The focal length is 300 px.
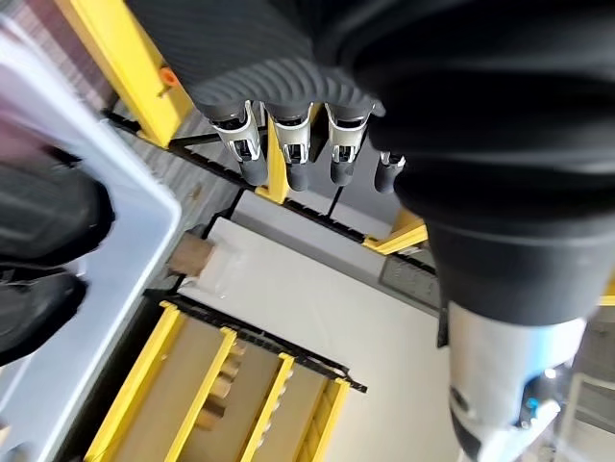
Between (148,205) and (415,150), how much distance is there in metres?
0.475

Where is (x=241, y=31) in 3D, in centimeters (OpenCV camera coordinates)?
(-1.7, -5.2, 7.2)

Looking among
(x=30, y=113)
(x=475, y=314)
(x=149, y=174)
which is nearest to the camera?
(x=475, y=314)

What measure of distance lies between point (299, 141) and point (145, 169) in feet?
0.969

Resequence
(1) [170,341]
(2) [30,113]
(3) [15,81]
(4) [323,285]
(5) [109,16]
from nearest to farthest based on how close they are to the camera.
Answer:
(3) [15,81] < (2) [30,113] < (5) [109,16] < (1) [170,341] < (4) [323,285]

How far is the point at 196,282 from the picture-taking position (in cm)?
152.2

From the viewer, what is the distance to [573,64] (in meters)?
0.046

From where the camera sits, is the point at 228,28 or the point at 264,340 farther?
the point at 264,340

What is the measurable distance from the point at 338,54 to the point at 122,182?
0.405 metres

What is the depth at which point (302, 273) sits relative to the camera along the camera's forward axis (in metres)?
1.729

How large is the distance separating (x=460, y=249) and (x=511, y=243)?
0.035 ft

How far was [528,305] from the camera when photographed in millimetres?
68

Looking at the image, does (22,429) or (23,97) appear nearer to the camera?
(23,97)

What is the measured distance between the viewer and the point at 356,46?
6.2 cm

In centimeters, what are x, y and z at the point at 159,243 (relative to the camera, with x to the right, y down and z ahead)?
(-25.1, -0.8, 49.1)

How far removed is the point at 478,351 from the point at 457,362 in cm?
1.0

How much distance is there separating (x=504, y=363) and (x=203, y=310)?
153.7cm

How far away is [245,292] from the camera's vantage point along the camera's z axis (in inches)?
63.79

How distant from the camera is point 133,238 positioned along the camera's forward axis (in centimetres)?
47.6

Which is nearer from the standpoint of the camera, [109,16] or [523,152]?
[523,152]

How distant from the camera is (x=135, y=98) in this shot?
0.616 metres

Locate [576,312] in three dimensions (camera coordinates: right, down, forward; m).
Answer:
(0.059, 0.014, 0.068)

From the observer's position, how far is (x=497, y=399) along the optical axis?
88 mm
